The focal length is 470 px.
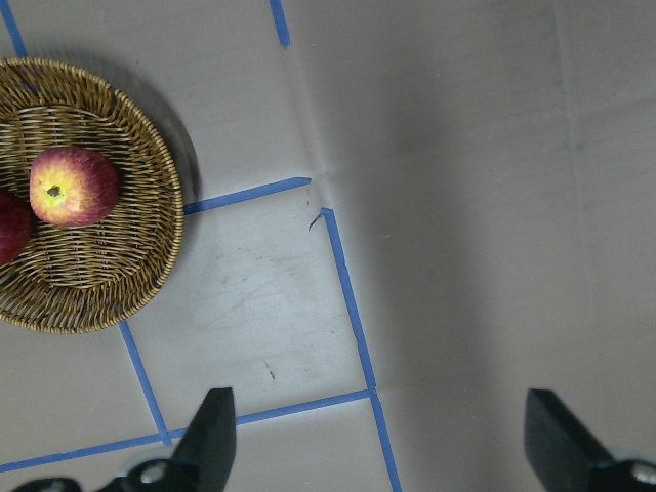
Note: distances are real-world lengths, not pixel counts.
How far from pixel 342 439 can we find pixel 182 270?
0.254 meters

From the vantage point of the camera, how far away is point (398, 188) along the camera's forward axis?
45.8 centimetres

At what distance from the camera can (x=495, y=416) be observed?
51.5cm

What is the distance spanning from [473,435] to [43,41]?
584 mm

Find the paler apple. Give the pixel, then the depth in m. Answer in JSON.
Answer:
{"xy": [73, 186], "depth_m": 0.396}

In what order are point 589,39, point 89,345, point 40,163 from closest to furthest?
point 40,163
point 589,39
point 89,345

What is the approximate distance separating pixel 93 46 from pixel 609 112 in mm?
479

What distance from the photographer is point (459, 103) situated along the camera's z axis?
1.439 ft

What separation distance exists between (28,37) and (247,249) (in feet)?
0.914

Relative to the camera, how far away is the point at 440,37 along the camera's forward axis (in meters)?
0.426

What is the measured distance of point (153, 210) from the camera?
0.465 m

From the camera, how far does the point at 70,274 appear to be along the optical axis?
0.480 metres

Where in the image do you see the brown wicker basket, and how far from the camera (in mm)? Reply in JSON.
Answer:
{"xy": [103, 297], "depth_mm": 476}

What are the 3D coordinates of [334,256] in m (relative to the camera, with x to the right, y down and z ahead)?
(0.002, 0.012, 0.476)

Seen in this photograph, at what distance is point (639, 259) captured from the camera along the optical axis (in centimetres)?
47.0

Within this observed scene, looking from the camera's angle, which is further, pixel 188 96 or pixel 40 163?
pixel 188 96

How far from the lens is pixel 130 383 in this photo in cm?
51.2

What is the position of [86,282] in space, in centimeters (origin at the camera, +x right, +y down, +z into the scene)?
(-25.0, 3.8, 48.2)

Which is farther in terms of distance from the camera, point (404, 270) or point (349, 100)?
point (404, 270)
